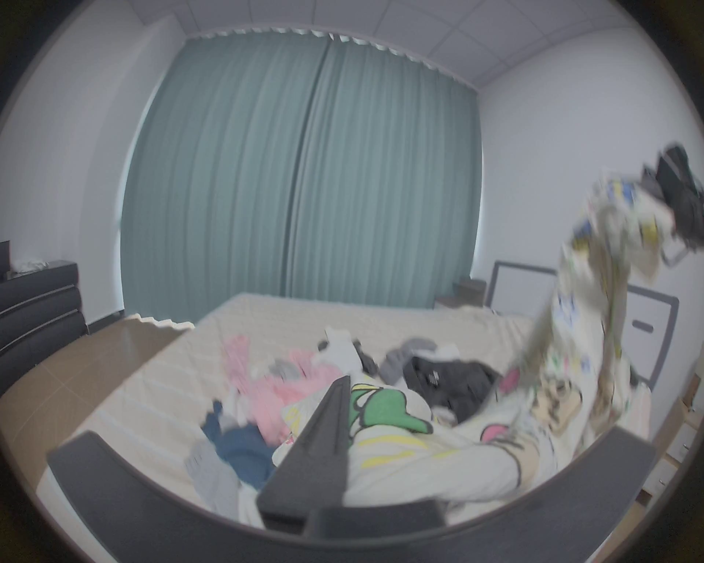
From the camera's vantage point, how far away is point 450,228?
162.6cm

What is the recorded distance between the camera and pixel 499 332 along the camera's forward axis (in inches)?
34.99

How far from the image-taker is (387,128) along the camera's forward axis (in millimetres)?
1293

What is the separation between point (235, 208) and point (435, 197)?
63.68 inches

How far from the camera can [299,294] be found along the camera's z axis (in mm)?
1413

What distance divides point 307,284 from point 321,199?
63.9 cm

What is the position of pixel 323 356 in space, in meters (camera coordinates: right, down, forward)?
(-0.079, 0.213, 0.515)

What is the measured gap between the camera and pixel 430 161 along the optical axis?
142.9cm

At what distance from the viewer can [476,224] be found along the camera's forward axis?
166.1cm

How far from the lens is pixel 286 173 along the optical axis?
3.977ft

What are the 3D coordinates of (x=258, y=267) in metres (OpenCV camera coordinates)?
(-0.681, -0.103, 1.304)

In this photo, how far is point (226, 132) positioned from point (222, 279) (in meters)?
1.139

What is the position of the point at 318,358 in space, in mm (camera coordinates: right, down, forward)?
(-91, 215, 503)

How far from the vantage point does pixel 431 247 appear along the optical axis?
5.199 feet

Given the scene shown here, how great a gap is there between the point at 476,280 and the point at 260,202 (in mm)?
1997

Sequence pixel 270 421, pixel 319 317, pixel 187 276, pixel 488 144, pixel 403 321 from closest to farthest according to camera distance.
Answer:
pixel 270 421 → pixel 319 317 → pixel 403 321 → pixel 187 276 → pixel 488 144

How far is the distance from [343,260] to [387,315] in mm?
563

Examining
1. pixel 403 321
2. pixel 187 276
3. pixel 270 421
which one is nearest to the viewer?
pixel 270 421

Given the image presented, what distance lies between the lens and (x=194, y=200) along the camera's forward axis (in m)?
1.105

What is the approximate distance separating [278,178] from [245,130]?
50.0 centimetres

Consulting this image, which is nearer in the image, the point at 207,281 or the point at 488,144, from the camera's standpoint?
the point at 207,281

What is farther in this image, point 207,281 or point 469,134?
point 469,134

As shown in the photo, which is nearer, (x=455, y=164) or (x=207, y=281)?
(x=207, y=281)
